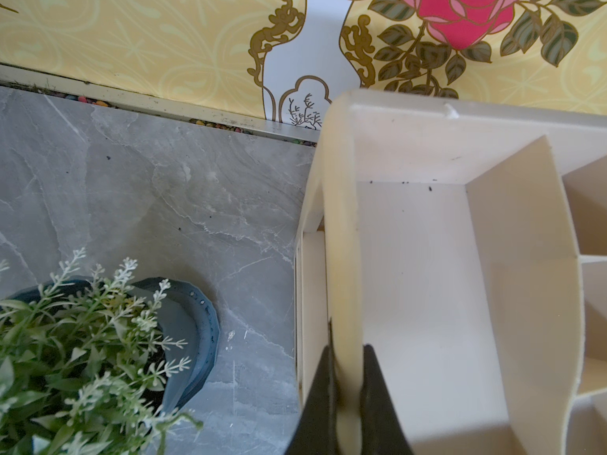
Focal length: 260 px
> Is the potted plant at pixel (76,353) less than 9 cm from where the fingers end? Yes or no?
no
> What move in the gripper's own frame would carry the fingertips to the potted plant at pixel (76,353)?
15.2 cm to the left, 4.8 cm down, 3.8 cm forward
